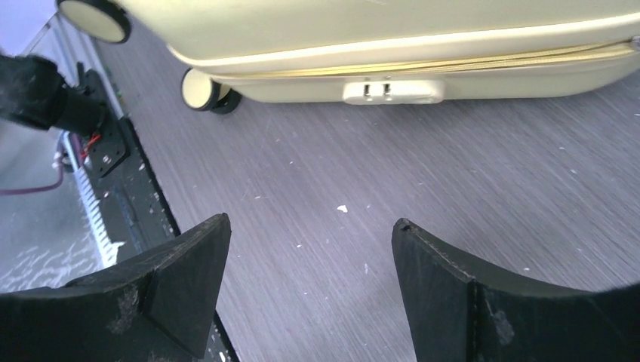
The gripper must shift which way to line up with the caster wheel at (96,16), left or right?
Left
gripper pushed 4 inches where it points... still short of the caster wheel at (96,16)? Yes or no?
Yes
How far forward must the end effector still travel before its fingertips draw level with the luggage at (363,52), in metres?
0.128 metres
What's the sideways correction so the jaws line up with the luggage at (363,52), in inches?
Right by 1.4 inches
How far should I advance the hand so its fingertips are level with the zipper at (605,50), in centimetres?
9.1 centimetres
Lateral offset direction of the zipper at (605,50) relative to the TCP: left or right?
Right
